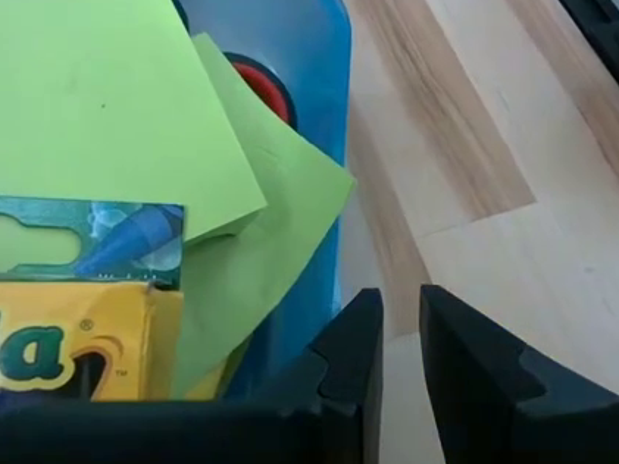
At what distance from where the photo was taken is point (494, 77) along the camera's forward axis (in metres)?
0.15

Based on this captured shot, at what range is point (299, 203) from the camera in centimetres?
12.2

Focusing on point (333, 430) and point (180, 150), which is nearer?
point (333, 430)

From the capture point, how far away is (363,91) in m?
0.15

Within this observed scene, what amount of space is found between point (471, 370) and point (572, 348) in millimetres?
62

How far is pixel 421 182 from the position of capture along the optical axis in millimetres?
135

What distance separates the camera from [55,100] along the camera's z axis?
0.11m

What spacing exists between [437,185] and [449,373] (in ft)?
0.22

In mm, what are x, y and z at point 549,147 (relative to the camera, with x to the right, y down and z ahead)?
(73, -26, 139)

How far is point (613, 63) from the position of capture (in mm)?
154

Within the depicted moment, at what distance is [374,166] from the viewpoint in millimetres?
138

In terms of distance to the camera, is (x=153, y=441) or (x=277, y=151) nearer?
(x=153, y=441)

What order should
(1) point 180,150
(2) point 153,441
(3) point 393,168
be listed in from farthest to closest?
(3) point 393,168 → (1) point 180,150 → (2) point 153,441

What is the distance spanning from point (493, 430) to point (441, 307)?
0.03 m

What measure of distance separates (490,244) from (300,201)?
0.173 ft

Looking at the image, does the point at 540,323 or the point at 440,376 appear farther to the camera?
the point at 540,323

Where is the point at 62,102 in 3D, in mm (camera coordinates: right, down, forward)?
(-56, -30, 114)

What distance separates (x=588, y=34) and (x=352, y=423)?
169mm

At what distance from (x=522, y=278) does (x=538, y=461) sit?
0.08 meters

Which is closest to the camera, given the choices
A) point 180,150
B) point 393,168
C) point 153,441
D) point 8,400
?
point 153,441

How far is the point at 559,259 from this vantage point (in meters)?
0.12

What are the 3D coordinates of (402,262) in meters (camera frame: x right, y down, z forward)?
(0.025, 0.008, 0.125)

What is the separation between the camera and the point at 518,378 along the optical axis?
0.06 m
